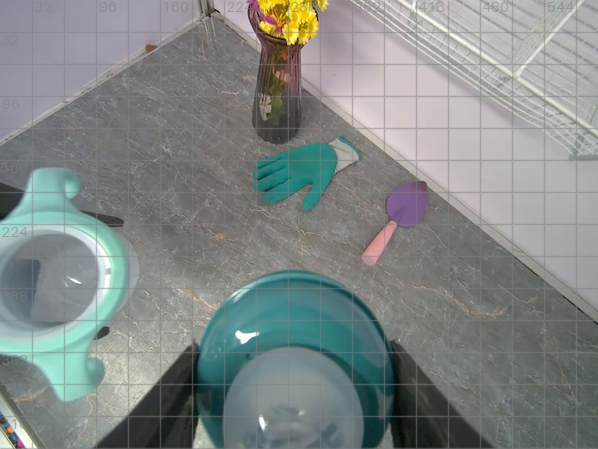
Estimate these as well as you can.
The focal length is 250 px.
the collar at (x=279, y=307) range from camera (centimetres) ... 7.8
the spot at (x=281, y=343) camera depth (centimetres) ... 7.5
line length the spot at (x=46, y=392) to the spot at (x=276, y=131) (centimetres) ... 51.6
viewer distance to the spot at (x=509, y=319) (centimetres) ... 47.5
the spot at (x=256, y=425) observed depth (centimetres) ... 6.9
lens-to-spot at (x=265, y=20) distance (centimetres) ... 31.8
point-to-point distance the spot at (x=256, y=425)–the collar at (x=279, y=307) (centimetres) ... 2.9
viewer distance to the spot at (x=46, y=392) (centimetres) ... 34.2
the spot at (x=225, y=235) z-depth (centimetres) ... 44.7
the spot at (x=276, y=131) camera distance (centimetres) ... 48.8
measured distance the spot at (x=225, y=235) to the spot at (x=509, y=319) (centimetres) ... 53.5
